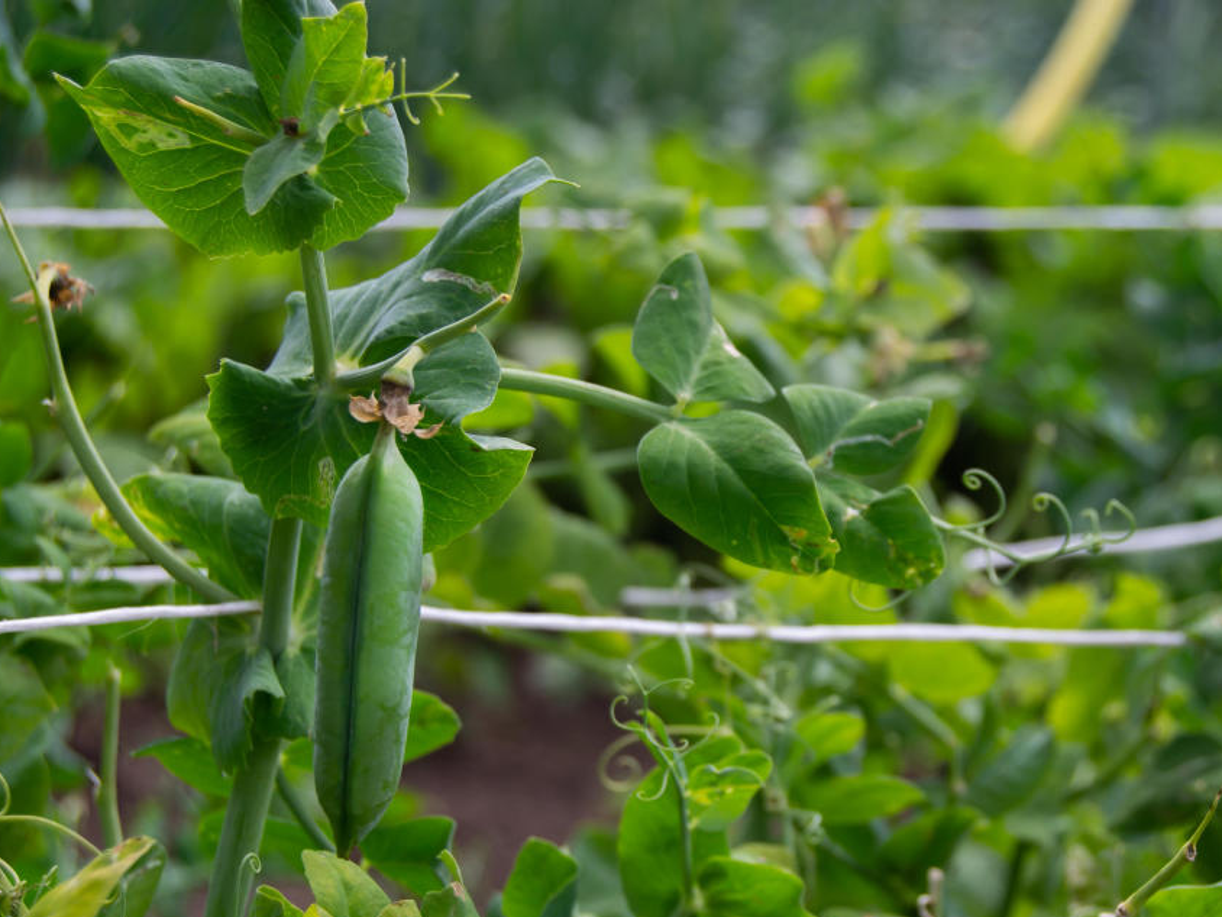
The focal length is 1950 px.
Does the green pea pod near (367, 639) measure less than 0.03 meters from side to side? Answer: Yes.
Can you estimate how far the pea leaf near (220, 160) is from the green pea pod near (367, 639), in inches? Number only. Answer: 4.0
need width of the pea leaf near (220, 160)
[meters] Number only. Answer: 0.035
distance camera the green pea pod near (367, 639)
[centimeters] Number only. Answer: 36.2
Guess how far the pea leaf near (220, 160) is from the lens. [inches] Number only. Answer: 15.3
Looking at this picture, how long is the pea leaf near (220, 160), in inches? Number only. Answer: 2.8
